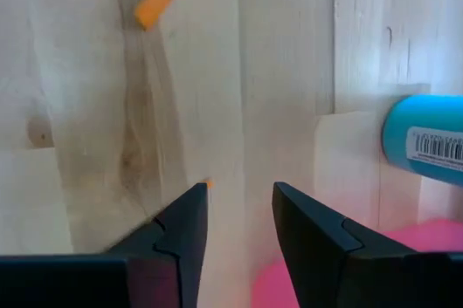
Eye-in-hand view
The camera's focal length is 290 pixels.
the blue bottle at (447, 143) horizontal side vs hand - Right.
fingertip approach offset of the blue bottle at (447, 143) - 35 mm.
